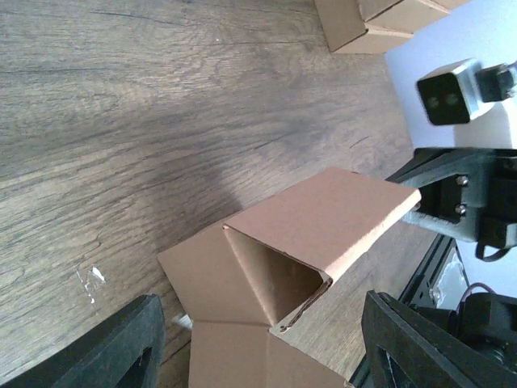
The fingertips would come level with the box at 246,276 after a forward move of 0.07 m.
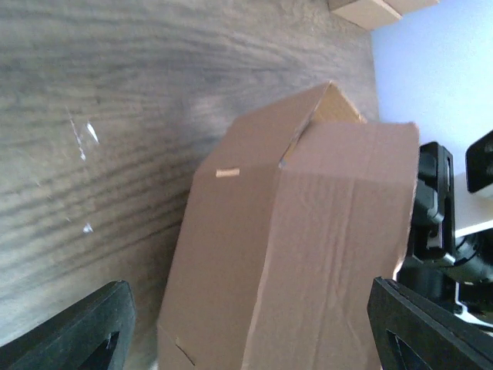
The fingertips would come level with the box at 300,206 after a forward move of 0.05 m.
